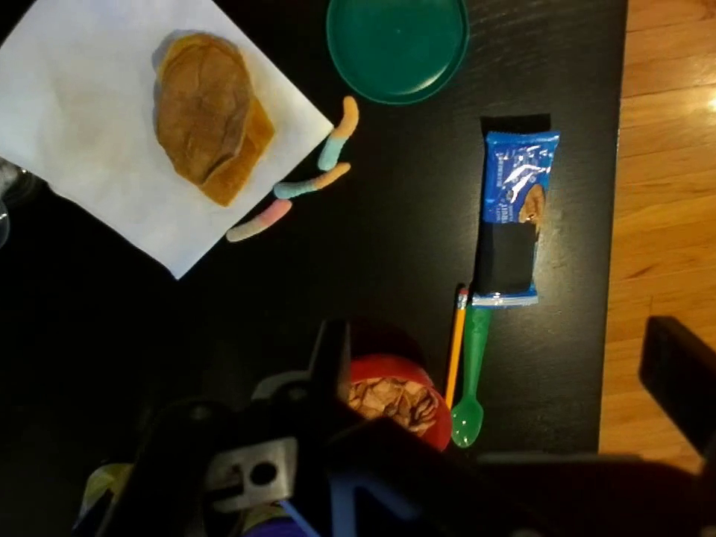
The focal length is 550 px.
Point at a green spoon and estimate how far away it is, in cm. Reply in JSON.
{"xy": [468, 411], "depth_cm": 51.2}
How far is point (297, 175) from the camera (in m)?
0.391
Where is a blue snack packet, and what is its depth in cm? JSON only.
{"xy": [520, 154], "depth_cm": 39.2}
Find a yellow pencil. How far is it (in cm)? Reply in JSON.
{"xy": [464, 293], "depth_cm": 44.7}
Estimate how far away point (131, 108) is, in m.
0.352
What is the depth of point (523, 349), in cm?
49.3
